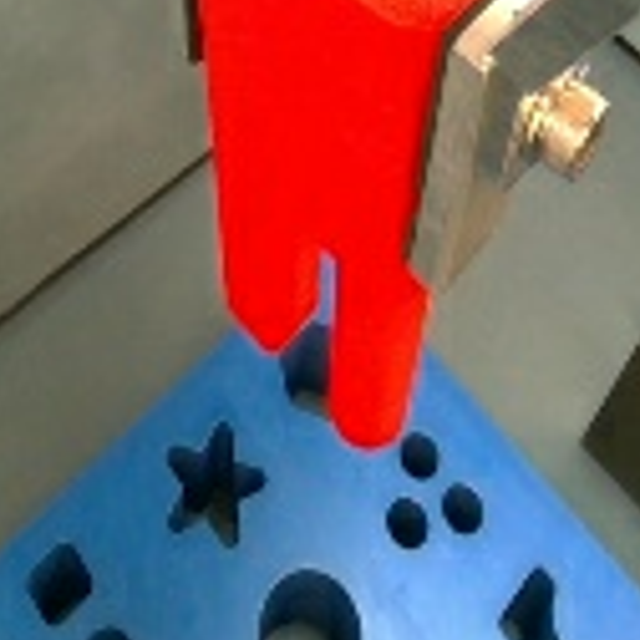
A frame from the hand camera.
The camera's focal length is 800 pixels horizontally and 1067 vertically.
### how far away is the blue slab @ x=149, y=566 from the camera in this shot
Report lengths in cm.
33.6

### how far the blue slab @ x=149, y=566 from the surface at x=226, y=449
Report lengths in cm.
6.5

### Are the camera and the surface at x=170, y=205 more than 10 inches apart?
yes

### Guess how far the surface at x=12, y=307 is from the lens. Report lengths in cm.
44.1

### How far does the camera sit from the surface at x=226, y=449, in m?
0.386

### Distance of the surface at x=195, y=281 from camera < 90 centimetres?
yes

